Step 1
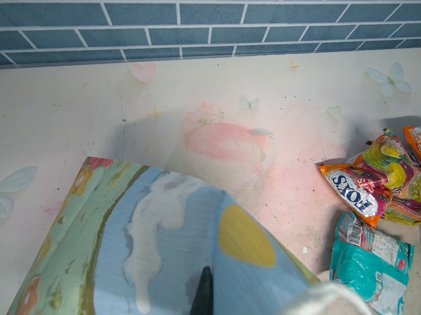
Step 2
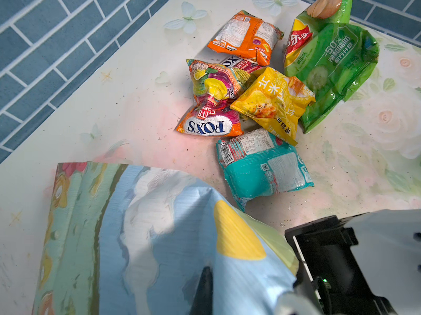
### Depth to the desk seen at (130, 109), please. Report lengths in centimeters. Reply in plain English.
Close to 40.4 centimetres.

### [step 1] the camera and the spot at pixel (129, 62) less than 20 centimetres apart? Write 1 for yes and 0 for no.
0

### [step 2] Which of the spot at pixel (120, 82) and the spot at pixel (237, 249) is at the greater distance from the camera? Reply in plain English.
The spot at pixel (120, 82), it's more distant.

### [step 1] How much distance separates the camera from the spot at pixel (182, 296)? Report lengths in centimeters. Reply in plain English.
Maybe 8.4 centimetres.

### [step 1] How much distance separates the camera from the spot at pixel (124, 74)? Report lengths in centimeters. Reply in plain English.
It's about 37.9 centimetres away.

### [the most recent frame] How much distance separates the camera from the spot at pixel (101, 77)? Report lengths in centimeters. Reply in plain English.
Approximately 44.1 centimetres.

